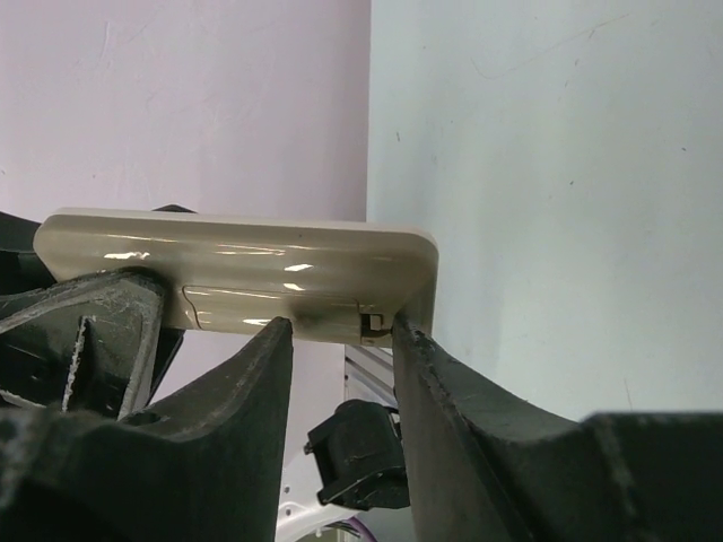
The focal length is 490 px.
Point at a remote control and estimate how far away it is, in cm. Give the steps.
Pixel: (235, 265)
Edge pixels: (38, 254), (436, 291)
Span in the image = √((436 − 38)² + (291 − 254)²) = 400 px
True span ≈ 12.7 cm
Depth = focal length × true span ÷ span in the image = 490 × 12.7 ÷ 400 = 15.6 cm
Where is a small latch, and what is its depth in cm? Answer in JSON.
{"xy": [374, 323], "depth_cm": 14.8}
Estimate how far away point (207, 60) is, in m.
0.646
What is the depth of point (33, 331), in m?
0.175
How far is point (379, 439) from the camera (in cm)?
41.2
